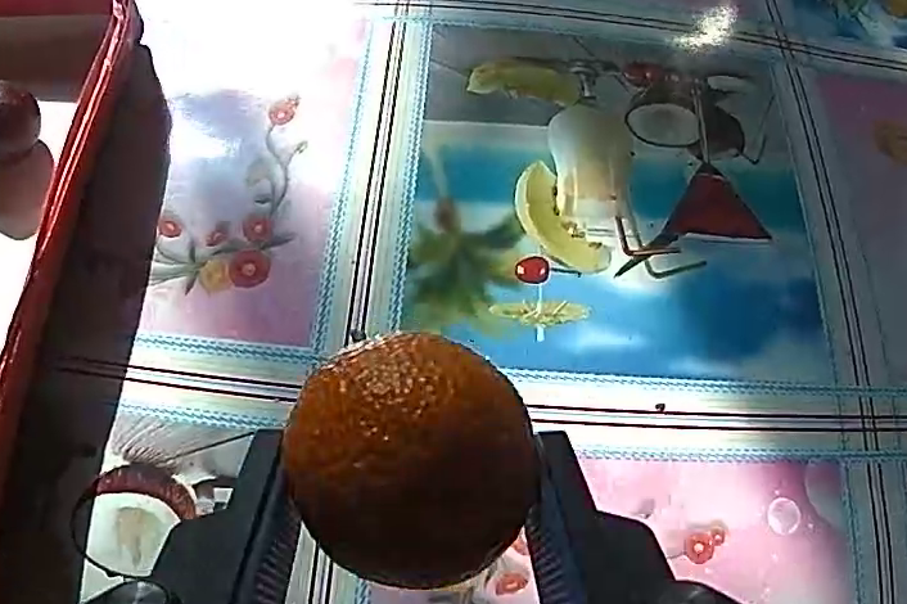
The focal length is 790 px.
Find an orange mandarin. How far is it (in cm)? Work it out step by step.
Position in the image: (409, 461)
Edges: (296, 404), (528, 520)
Apparent size = √((528 − 296)² + (520 − 404)²) = 259 px
True size ≈ 3.6 cm
Depth = focal length × true size / apparent size = 790 × 3.6 / 259 = 11.0 cm
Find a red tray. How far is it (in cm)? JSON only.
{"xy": [34, 305], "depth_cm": 18.2}
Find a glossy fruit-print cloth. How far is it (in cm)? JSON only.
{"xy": [677, 176], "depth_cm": 23.8}
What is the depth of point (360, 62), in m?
0.263
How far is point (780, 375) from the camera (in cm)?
20.2
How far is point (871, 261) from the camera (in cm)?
22.3
